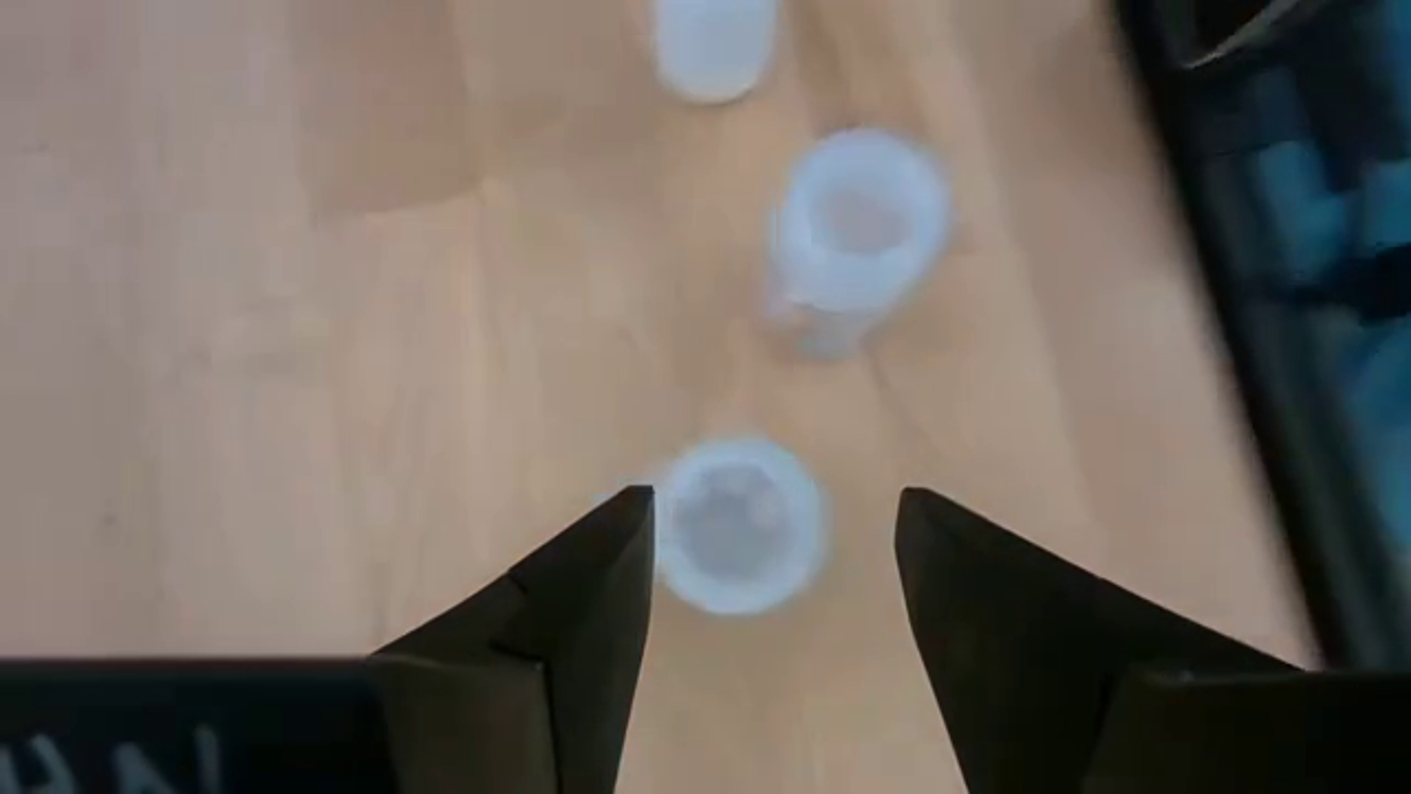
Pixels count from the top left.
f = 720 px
<question>What's the actual width across the vial at (860, 230)? Use centimetres. Number only.</question>
<answer>3.1</answer>
